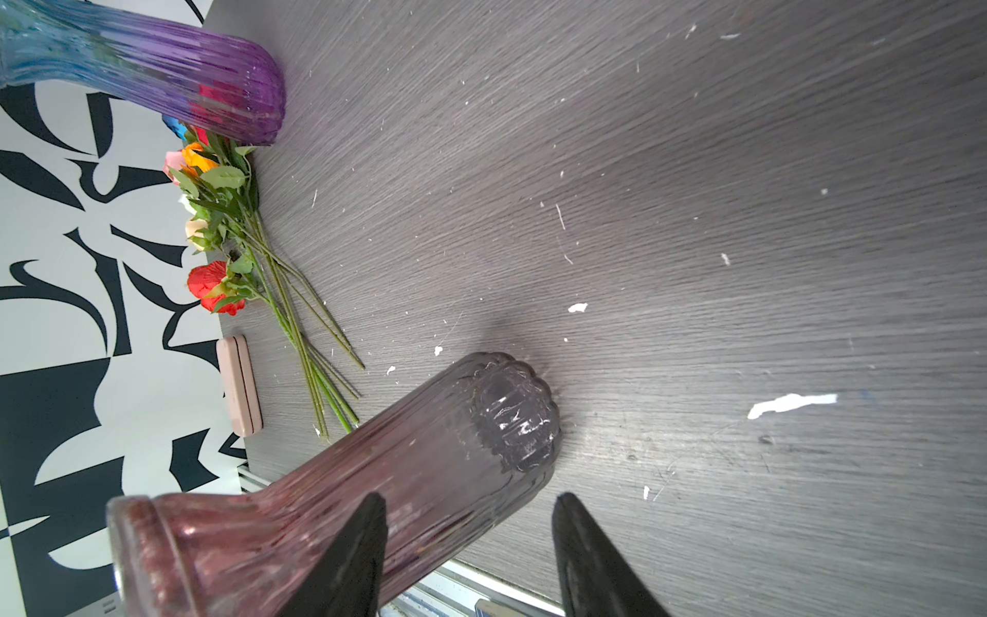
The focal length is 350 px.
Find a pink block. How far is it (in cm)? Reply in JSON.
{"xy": [237, 384], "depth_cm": 60.9}
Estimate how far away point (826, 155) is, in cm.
14.8
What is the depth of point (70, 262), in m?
0.569
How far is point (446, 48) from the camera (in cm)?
26.7
